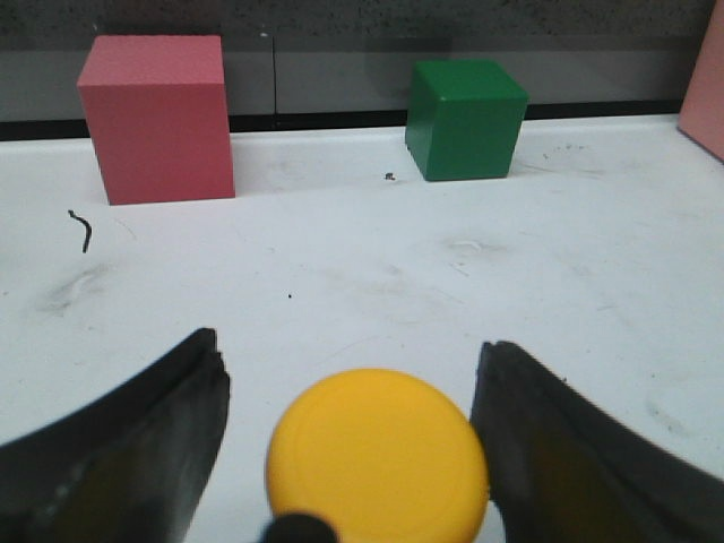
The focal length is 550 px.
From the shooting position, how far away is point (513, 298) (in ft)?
0.778

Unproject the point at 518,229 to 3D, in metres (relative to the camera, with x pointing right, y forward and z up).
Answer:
(0.078, 0.278, 0.009)

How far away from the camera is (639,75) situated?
1.222 feet

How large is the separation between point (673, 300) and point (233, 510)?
0.199 metres

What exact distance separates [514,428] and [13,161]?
0.978ft

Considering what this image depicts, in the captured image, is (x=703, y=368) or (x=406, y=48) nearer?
(x=703, y=368)

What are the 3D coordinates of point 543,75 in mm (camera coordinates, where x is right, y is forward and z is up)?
(116, 358, 110)

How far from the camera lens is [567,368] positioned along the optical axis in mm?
209

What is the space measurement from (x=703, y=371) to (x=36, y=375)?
0.241 m

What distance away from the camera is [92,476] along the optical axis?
6.5cm

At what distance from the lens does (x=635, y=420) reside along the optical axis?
0.193 meters

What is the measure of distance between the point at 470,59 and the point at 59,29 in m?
0.225

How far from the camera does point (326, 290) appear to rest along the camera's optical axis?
9.17 inches

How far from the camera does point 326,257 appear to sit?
9.85 inches

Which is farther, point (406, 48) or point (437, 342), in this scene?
point (406, 48)

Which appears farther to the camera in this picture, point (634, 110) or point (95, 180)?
point (634, 110)

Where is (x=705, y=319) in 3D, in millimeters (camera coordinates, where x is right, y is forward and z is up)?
(144, 235, -31)

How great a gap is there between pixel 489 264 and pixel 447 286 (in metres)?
0.027

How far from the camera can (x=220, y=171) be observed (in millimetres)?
270

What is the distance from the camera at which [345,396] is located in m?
0.100

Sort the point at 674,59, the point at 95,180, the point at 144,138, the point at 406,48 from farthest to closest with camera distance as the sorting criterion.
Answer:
the point at 674,59 > the point at 406,48 > the point at 95,180 > the point at 144,138

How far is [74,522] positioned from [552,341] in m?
0.190

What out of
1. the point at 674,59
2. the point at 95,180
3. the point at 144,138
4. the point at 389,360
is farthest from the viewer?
the point at 674,59
